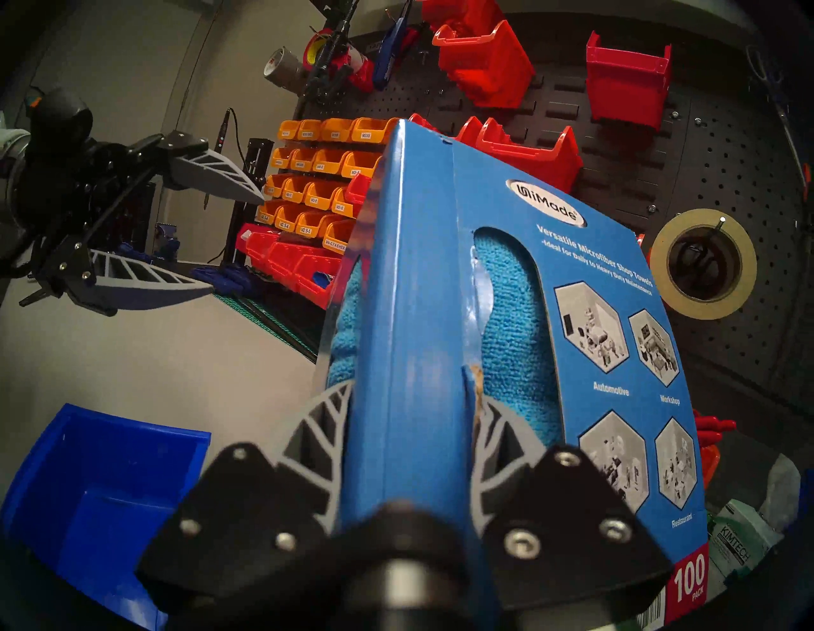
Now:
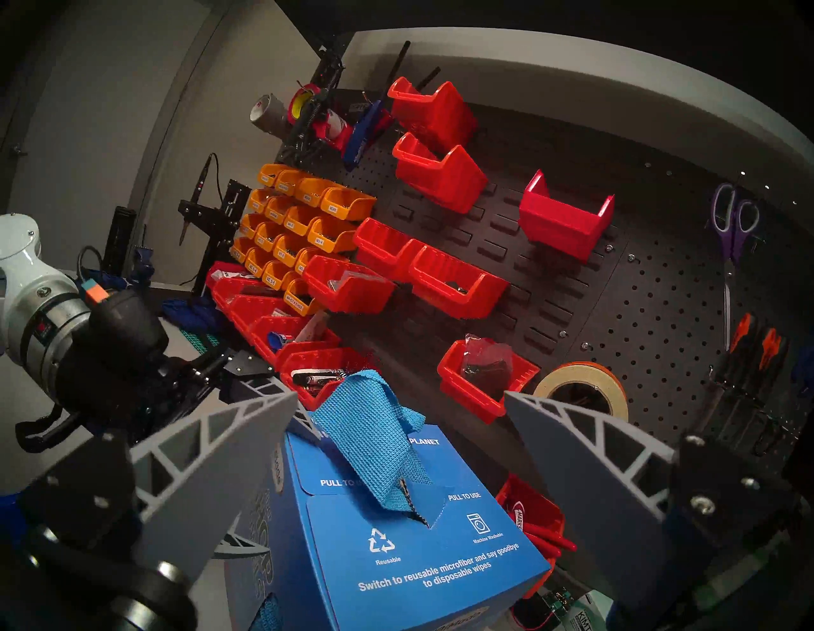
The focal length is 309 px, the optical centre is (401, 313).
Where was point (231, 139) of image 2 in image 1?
[241, 126]
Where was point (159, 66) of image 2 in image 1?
[157, 74]
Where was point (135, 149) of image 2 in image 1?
hidden
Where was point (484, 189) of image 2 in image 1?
[531, 83]
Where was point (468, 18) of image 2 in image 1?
out of view
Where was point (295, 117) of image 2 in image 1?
[311, 63]
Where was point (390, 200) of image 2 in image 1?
[426, 115]
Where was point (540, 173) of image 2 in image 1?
[595, 35]
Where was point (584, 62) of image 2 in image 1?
out of view
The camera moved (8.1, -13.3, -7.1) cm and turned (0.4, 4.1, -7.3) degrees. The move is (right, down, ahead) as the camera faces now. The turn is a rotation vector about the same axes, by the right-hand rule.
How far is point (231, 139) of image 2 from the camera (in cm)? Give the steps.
Match in image 1: (241, 126)
Lens distortion: too large to triangulate
Depth ~ 135.1 cm
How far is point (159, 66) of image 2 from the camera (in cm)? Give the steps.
Match in image 1: (157, 74)
Lens distortion: too large to triangulate
Depth ~ 148.0 cm
